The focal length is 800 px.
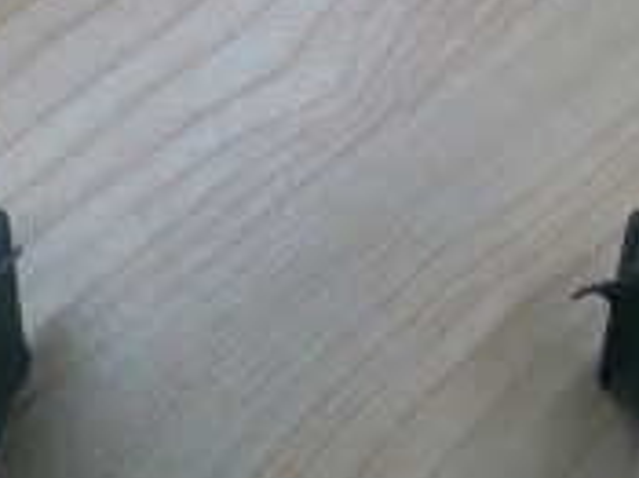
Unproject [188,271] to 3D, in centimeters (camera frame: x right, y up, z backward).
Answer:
(-1.8, -0.5, -10.9)

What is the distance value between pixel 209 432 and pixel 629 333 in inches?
2.00

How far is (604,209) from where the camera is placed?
120 mm

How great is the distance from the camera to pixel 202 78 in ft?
0.412

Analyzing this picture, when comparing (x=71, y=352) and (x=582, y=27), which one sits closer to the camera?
(x=71, y=352)

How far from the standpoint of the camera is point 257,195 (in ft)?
0.381

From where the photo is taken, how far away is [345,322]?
0.353ft

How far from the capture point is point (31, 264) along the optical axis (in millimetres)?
108

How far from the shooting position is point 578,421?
0.340 feet

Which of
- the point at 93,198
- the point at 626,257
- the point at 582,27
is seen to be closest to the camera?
the point at 626,257

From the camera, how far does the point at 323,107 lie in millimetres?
125

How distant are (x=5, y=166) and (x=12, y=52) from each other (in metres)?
0.022

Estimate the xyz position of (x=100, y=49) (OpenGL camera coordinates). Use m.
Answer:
(-0.036, 0.031, -0.127)

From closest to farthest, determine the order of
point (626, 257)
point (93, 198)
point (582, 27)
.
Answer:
1. point (626, 257)
2. point (93, 198)
3. point (582, 27)

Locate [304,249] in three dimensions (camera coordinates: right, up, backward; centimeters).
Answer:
(-0.2, -0.2, -11.2)

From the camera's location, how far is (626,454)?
4.02 inches

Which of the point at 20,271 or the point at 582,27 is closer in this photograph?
the point at 20,271

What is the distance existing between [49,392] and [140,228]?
2.6 centimetres

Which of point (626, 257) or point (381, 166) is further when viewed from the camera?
point (381, 166)

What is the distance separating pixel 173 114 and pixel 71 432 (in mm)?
51

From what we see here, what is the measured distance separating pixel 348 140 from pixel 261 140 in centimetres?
1.3

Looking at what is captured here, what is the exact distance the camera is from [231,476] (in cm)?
9.6
